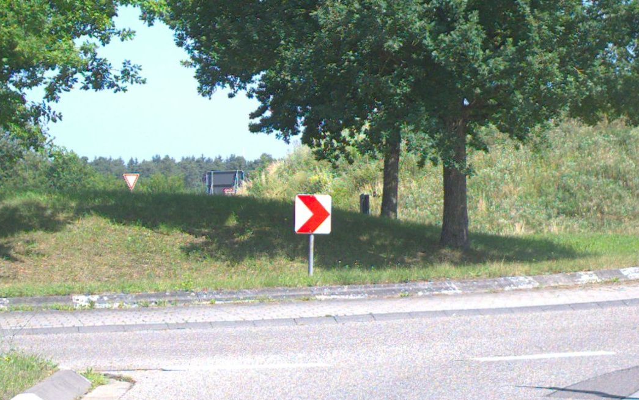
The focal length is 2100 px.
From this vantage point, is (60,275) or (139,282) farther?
(60,275)

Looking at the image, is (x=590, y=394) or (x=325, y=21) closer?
(x=590, y=394)

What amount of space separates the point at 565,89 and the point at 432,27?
6.54ft

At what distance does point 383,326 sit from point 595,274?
22.8 feet

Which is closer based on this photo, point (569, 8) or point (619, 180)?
point (569, 8)

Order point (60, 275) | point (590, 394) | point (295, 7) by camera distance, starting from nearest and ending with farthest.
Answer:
point (590, 394) → point (60, 275) → point (295, 7)

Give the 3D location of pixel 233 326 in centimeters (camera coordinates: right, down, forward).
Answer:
(-95, 138, 2311)

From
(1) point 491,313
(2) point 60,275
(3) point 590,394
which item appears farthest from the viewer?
(2) point 60,275

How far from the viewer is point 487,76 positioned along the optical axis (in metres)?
28.3

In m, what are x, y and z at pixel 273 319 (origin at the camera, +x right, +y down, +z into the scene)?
(-0.52, 1.33, 23.51)

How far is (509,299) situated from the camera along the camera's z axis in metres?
26.2

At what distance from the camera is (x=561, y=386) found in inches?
676

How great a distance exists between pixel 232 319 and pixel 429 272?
483cm

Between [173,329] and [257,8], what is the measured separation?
922 cm

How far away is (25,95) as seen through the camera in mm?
26665

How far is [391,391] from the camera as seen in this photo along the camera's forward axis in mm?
16748

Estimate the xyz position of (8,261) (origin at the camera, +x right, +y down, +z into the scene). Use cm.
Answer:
(-419, 83, 2821)

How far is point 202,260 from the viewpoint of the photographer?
95.8 feet

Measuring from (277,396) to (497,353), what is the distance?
4328 millimetres

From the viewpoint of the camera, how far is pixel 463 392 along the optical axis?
1650 cm

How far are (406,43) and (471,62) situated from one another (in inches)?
62.3

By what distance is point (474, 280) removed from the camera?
1081 inches

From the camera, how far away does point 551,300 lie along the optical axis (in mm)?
26149
